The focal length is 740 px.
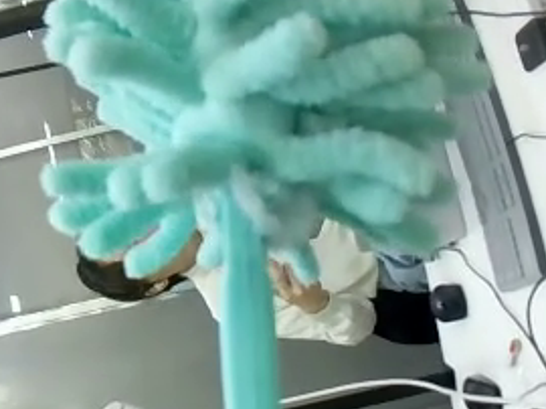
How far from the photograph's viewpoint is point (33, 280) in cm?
238.9

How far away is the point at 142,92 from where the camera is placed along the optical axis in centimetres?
11.8

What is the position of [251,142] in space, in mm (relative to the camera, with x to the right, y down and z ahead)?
(-3, -10, 115)

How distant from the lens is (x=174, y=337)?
2.43 meters

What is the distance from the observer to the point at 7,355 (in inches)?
92.32

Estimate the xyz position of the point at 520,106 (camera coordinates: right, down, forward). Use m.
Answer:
(0.279, -0.115, 0.795)

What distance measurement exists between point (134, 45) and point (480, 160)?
2.895ft

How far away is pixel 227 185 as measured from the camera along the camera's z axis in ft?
0.38

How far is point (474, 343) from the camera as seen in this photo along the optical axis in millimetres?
1112

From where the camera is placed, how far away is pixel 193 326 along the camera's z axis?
2.44 m

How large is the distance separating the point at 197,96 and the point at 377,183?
0.03m

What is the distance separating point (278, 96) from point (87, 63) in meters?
0.03

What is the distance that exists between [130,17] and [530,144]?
74.2cm

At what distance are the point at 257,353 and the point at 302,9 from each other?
57 millimetres

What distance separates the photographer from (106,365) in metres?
2.38

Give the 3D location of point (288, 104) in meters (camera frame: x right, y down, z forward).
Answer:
(0.003, -0.016, 0.117)

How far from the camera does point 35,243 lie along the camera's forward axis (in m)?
2.41
